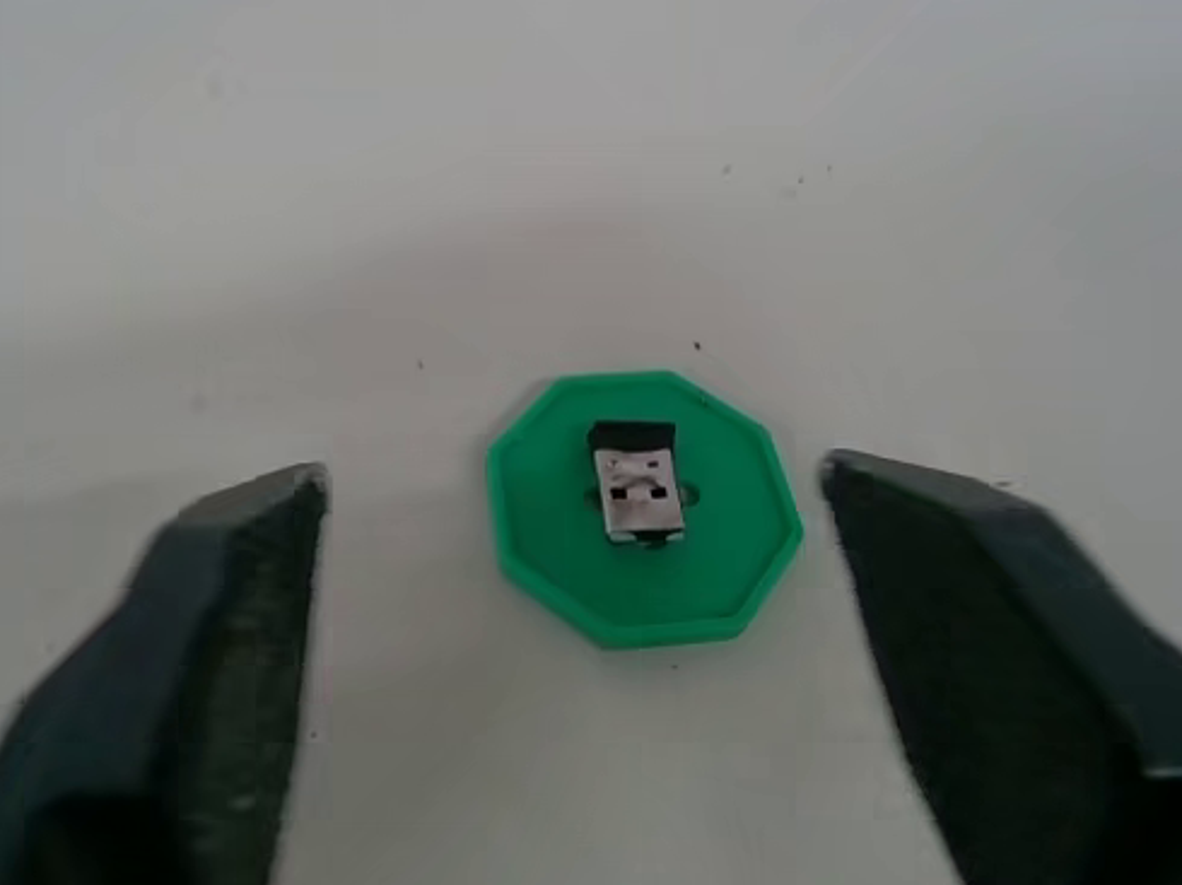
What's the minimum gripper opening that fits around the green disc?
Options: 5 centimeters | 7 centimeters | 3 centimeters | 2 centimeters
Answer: 5 centimeters
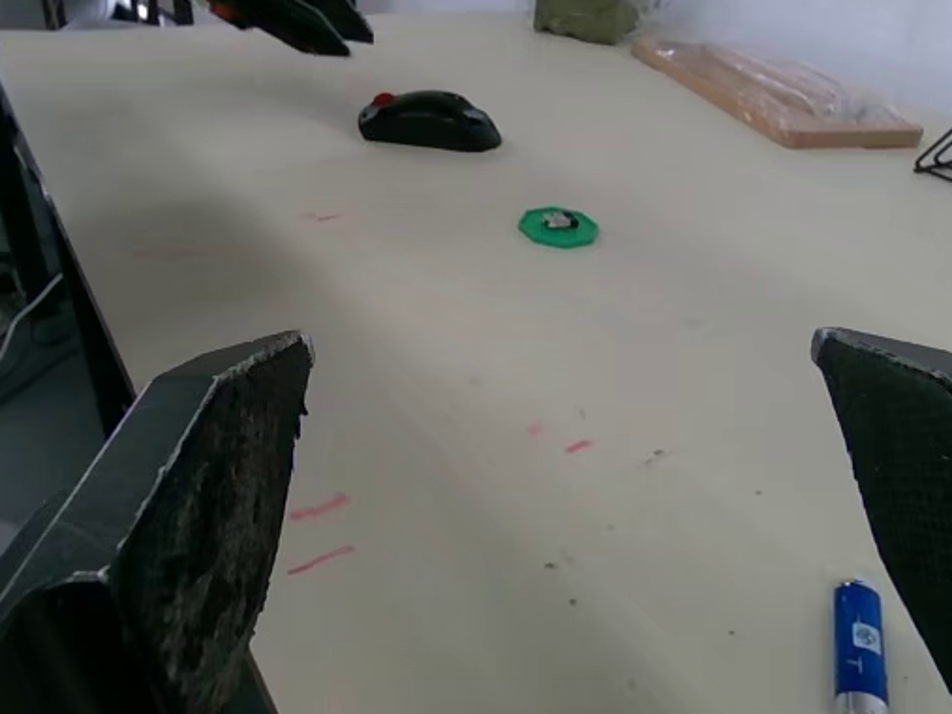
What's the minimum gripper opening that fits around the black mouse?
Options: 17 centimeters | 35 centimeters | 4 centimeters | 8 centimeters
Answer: 4 centimeters
